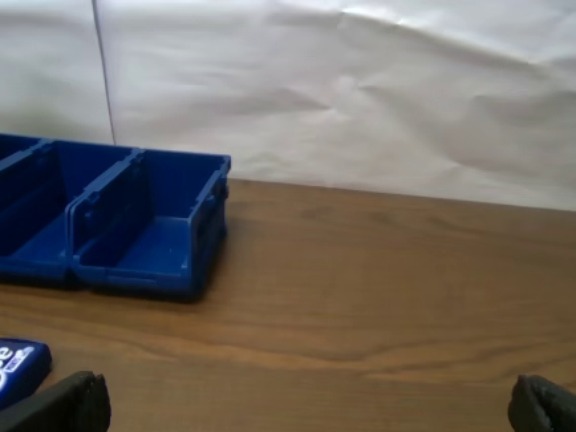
<question>Along the gripper's pointing direction, how far is the fingertip plane from the blue pack seen at (4,374), in millimetres? Number only.</question>
<answer>116</answer>
<question>Which way is the blue pack seen at (4,374) from the gripper, left or right?</question>
<answer>left</answer>
